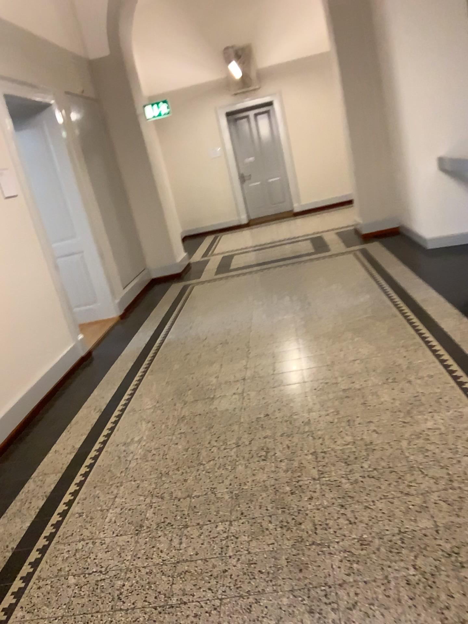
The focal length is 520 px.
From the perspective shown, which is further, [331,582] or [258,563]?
[258,563]

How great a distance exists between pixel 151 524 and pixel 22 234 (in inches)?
107

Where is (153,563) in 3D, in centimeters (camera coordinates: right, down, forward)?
(-32, 100, 207)

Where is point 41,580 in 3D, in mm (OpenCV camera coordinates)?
(-788, 1100, 2123)

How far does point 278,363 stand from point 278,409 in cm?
68

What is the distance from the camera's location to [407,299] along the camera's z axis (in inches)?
171

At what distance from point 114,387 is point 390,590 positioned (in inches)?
104

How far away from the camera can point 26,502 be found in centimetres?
269

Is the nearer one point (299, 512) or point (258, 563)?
point (258, 563)

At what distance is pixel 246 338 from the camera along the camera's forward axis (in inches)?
170

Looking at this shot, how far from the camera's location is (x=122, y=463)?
2.85 meters

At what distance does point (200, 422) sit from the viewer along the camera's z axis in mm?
3121

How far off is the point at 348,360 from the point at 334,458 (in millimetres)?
1100

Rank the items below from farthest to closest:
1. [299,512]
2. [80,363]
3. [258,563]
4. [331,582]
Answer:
[80,363] → [299,512] → [258,563] → [331,582]

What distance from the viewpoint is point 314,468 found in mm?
2424

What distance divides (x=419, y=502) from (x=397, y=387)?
974 mm

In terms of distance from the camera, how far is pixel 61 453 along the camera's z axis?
3113 millimetres

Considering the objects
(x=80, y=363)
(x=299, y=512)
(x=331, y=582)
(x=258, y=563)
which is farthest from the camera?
(x=80, y=363)

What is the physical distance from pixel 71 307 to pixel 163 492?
2.87 metres

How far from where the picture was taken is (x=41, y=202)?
4828mm

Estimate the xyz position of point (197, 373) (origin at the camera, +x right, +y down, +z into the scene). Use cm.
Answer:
(-28, 46, 384)

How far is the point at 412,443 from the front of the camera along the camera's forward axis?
2.43 meters
